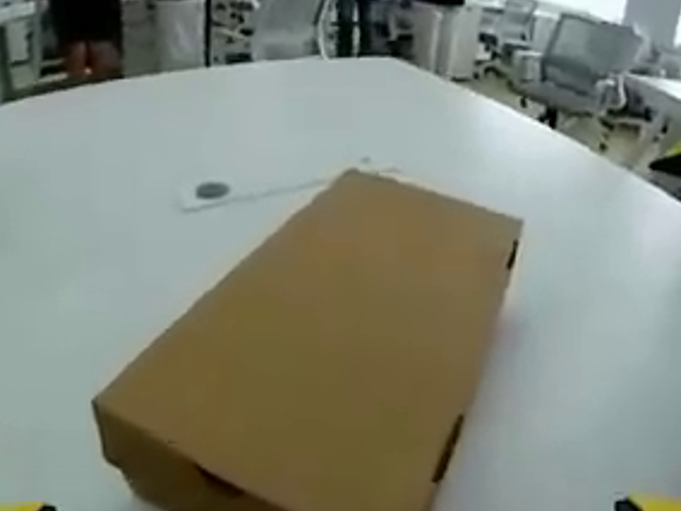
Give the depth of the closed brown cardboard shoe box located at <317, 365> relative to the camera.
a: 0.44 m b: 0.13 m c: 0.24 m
c: 0.24 m
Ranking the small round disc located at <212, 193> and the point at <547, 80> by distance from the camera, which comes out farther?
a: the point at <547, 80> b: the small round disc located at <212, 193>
a: the point at <547, 80>
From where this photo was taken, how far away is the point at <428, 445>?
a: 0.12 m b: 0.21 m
b: 0.21 m
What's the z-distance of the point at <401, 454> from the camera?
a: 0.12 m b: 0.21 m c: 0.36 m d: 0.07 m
b: 0.21 m
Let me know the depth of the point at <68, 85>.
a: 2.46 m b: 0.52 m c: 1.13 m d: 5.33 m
a: 2.46 m
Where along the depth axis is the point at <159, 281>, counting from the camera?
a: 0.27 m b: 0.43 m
b: 0.43 m
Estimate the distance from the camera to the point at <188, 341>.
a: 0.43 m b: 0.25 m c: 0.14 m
b: 0.25 m
